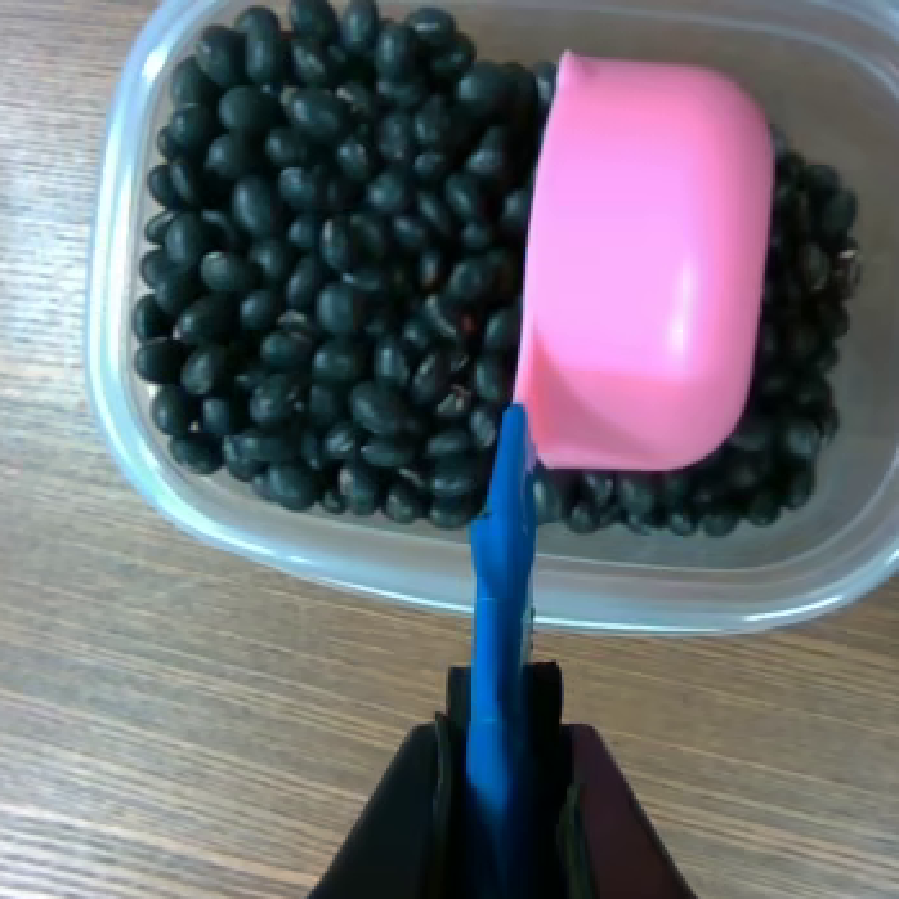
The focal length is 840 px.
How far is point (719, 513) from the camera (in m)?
0.17
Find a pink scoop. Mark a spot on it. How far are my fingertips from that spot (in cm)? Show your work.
Where the fingertips would meet: at (507, 768), depth ≈ 9.5 cm
Pink scoop: at (658, 153), depth ≈ 13.2 cm
Forward = object depth − fingertip depth = 13.2 − 9.5 = 3.7 cm
Right of the fingertips ≈ 2.4 cm
Down from the fingertips ≈ -8.4 cm
Straight-line distance = √(forward² + right² + down²) = √(3.7² + 2.4² + (-8.4)²) = 9.5 cm
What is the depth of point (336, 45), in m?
0.15
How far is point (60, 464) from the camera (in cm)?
23.6
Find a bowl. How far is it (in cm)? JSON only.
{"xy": [864, 75], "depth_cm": 14.6}
